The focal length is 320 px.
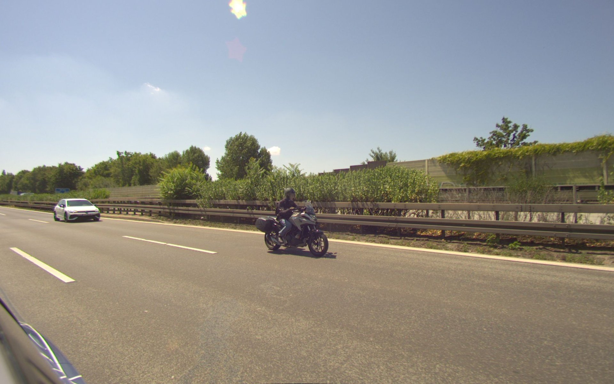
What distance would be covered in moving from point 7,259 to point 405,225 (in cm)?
1071

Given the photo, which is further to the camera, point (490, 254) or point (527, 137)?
point (527, 137)

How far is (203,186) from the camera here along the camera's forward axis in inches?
793

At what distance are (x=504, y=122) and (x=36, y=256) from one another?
123ft

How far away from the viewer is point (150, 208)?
21316 mm

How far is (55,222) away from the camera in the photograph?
21.7 m

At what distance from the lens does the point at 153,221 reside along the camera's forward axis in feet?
64.0

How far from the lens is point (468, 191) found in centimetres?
1023

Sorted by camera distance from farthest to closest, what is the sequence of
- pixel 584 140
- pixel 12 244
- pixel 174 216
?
pixel 584 140 > pixel 174 216 > pixel 12 244

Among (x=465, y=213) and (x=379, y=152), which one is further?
(x=379, y=152)

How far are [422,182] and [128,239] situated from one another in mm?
10785

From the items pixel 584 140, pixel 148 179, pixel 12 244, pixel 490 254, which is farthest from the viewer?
pixel 148 179

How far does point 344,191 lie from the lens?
36.4ft

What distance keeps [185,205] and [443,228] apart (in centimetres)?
1382

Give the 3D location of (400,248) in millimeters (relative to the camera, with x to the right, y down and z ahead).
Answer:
(2782, 1574, 9048)

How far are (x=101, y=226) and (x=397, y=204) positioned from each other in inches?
690

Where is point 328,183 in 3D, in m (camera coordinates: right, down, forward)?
(0.98, -0.28, 11.90)

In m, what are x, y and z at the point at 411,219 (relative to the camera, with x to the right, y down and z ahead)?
(3.65, 0.93, 10.67)

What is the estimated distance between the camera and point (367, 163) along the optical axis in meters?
35.3

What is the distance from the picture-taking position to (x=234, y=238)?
9.69 m

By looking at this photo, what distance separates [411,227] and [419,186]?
1.86 metres

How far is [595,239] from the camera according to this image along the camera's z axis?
6.69m

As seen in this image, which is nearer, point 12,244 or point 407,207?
point 407,207
